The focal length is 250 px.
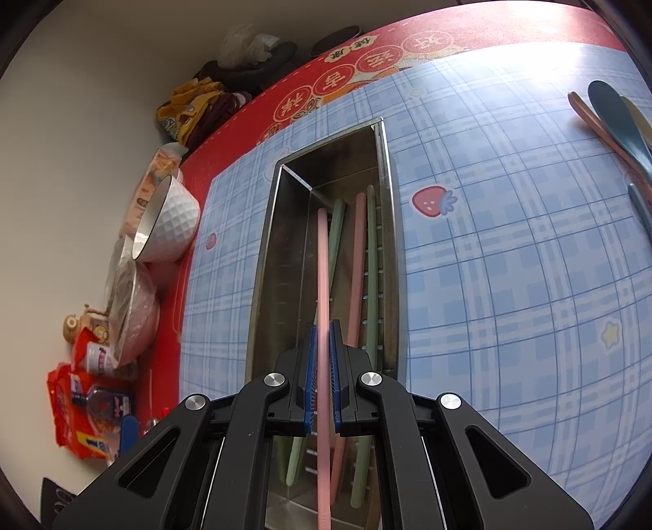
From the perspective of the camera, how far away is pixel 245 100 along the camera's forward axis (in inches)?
24.74

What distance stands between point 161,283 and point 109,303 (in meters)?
0.158

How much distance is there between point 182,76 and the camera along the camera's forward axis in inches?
29.78

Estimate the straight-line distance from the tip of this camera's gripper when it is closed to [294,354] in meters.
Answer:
0.036

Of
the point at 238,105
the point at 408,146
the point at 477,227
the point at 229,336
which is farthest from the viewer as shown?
the point at 238,105

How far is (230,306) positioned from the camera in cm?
23.9

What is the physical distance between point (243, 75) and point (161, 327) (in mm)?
821

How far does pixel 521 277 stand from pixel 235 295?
9.26 inches

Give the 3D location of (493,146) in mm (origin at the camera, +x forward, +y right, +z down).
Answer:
(130, 120, -87)

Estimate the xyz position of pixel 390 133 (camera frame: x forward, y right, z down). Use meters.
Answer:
(0.186, 0.059, -0.117)

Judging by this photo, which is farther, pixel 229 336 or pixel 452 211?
pixel 229 336

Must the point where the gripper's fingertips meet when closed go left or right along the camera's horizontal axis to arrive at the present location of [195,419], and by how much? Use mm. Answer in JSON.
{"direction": "left", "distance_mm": 37}

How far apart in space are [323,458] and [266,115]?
43.4 cm

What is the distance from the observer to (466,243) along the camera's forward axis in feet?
0.424

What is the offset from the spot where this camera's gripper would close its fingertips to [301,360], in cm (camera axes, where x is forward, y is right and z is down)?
(-3.8, -0.9, -0.3)

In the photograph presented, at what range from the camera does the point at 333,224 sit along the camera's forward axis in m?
0.184

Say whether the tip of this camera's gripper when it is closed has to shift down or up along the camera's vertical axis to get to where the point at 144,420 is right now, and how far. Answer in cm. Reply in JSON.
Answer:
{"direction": "down", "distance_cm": 24.4}

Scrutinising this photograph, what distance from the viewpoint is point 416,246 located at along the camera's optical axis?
5.83 inches

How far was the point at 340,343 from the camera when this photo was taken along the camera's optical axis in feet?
0.330

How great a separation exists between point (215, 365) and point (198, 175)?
1.252 feet

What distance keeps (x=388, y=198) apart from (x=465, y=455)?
4.51 inches

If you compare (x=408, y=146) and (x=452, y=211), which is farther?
(x=408, y=146)

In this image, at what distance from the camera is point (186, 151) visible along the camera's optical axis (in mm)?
607

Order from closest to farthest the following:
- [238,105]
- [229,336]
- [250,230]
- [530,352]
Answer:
[530,352], [229,336], [250,230], [238,105]

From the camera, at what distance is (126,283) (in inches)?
12.01

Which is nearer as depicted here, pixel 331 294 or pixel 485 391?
pixel 485 391

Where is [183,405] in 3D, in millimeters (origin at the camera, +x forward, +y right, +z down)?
(60, -42, 41)
